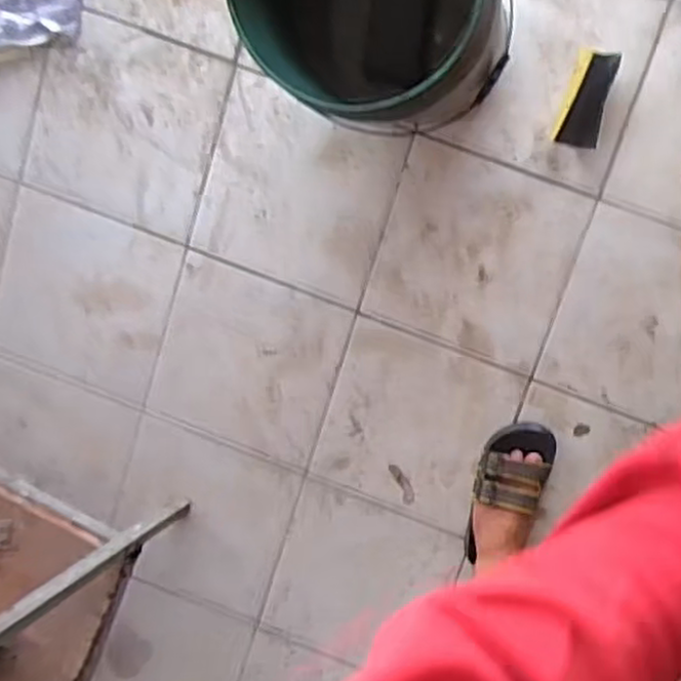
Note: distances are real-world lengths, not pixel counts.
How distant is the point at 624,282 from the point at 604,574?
2.776ft

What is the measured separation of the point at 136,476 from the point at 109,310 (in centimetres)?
29.7

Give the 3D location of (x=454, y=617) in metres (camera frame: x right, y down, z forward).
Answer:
(0.051, 0.118, 0.317)

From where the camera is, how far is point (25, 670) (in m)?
1.36

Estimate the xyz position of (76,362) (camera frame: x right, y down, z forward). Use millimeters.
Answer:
(-421, 35, 1435)

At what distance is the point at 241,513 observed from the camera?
1395mm

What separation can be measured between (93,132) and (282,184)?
325 millimetres

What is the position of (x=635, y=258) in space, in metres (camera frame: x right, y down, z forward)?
(0.452, -0.126, 1.064)

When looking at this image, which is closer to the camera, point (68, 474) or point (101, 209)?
point (101, 209)

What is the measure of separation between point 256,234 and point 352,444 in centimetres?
37.6

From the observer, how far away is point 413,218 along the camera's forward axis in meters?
1.17

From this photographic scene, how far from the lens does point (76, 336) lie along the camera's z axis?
1.42 m

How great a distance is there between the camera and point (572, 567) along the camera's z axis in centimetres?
32.3

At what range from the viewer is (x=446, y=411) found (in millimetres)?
1214

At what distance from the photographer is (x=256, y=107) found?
123.2cm

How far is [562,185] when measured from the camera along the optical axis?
3.531ft

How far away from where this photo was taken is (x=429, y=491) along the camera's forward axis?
1.25 meters

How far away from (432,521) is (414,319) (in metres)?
0.34

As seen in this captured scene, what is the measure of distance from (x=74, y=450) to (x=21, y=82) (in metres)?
0.62
